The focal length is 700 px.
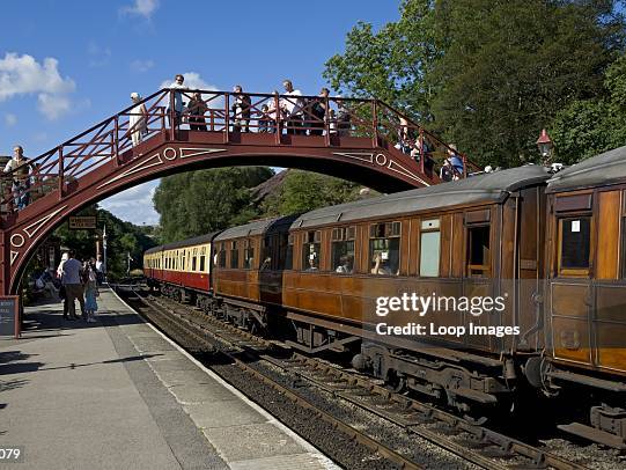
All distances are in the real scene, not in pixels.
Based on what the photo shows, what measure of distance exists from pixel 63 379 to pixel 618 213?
29.0 ft

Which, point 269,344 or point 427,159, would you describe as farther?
point 427,159

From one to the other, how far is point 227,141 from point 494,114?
1541 cm

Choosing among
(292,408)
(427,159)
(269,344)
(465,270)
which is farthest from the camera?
(427,159)

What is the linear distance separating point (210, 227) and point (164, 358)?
58767mm

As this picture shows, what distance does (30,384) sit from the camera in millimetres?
10973

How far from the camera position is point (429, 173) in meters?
20.8

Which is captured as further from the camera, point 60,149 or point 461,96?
point 461,96

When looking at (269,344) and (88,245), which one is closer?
(269,344)

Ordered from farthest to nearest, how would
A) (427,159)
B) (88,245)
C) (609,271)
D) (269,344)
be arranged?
1. (88,245)
2. (427,159)
3. (269,344)
4. (609,271)

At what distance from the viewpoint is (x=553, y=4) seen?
33.0m

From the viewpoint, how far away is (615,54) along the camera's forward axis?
30022 millimetres

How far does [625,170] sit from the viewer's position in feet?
22.1

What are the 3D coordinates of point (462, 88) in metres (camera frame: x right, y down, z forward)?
(6.60, -6.48, 31.14)

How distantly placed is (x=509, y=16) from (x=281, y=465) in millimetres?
28617

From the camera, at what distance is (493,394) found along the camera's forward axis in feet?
27.1

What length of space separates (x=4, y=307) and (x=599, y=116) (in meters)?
21.1

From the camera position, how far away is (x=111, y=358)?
13.6 m

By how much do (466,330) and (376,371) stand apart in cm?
288

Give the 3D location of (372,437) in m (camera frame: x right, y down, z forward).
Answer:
(0.73, 2.49, 8.67)

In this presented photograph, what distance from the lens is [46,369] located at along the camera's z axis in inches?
486

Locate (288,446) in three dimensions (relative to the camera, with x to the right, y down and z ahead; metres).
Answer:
(-0.26, 2.29, 7.59)

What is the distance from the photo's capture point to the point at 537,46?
30583 mm
